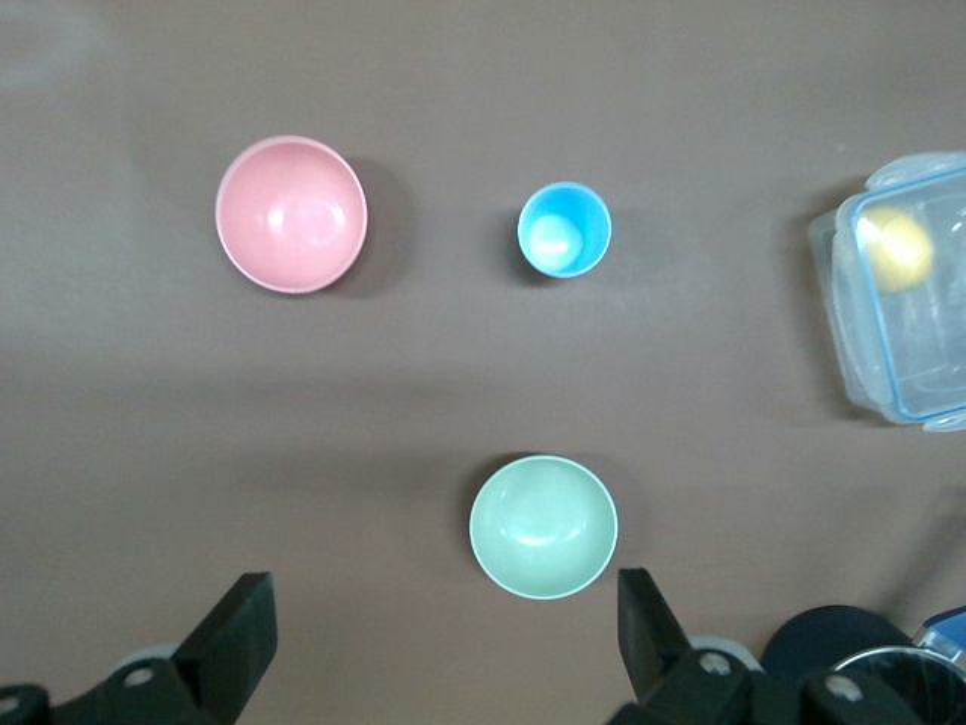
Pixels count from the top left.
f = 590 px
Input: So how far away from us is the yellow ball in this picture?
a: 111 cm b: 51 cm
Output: b
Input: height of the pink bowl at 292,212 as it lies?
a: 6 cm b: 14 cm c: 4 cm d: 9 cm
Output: c
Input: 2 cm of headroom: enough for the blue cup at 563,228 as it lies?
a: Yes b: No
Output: b
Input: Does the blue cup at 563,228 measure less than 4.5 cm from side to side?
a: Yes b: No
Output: b
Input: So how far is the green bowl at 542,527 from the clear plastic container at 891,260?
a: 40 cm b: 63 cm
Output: a
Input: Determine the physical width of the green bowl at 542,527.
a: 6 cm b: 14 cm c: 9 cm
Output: b
